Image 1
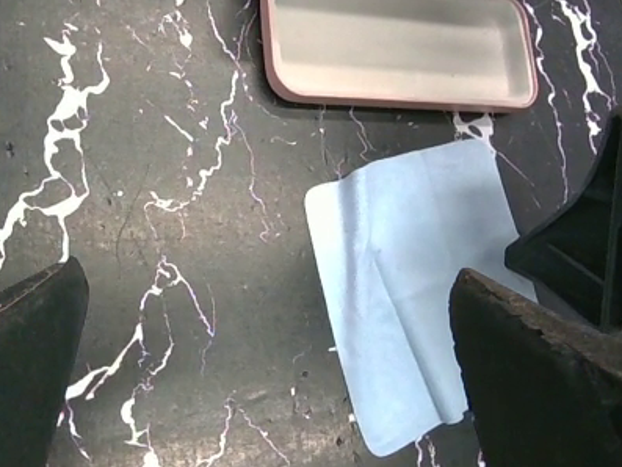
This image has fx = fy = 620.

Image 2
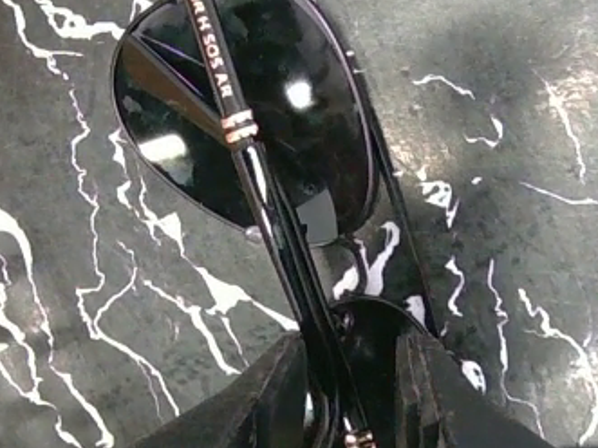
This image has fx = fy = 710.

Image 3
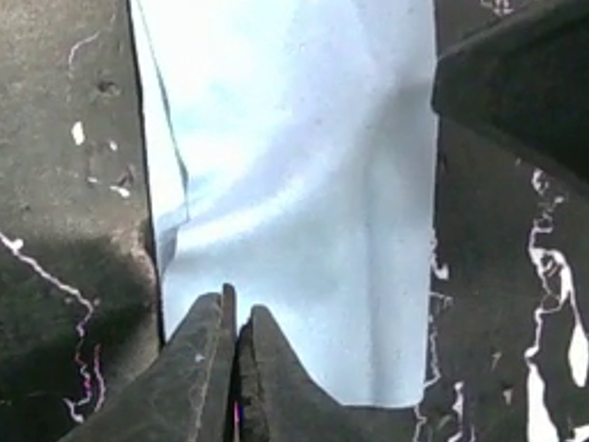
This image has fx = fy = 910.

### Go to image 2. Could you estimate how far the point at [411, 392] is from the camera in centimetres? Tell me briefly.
Somewhere near 10.6 cm.

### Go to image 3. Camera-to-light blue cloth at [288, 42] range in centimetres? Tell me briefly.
Estimated at 17.7 cm.

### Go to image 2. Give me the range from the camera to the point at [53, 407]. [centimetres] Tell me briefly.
I'd say 18.9 cm.

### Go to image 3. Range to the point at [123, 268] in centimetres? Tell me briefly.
Looks like 16.6 cm.

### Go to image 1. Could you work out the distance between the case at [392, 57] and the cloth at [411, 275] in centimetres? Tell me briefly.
Looks like 11.7 cm.

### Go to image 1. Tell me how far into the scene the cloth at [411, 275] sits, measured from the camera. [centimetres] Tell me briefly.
32.0 cm, roughly.

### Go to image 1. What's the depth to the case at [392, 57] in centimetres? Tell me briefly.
33.0 cm.

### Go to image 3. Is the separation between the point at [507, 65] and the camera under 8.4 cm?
nope

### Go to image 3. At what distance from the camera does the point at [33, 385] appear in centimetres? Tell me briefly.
15.9 cm from the camera.

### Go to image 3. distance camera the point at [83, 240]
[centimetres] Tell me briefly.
The point at [83, 240] sits about 16.2 cm away.

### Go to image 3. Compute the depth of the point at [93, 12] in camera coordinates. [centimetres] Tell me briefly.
15.9 cm, roughly.

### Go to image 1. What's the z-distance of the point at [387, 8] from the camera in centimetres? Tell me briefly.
33.2 cm or so.

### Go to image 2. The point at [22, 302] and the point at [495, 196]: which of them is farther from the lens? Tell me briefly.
It's the point at [22, 302].

